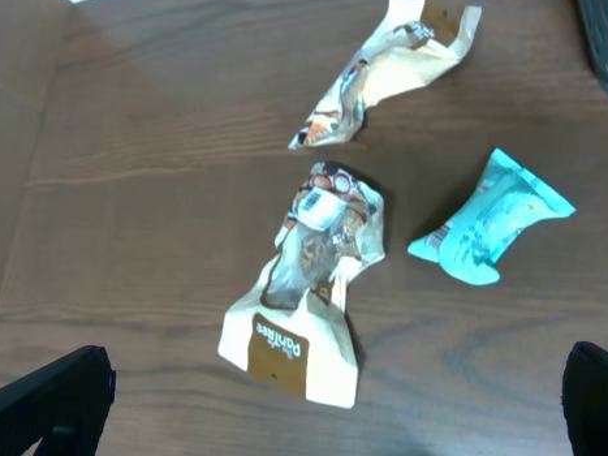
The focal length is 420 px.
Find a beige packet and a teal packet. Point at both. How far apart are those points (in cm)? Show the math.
Beige packet: pixel (287, 339), depth ≈ 37.6 cm
Teal packet: pixel (514, 201), depth ≈ 34.8 cm
Offset across the image ≈ 22.5 cm
Depth offset = 37.6 − 34.8 = 2.8 cm
Straight-line distance = √(offset across the image² + depth offset²) = √(22.5² + 2.8²) = 22.7 cm
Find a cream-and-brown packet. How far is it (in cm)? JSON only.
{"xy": [419, 41], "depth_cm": 40.4}
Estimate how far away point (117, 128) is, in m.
0.592
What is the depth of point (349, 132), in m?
0.443
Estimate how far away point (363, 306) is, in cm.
40.5
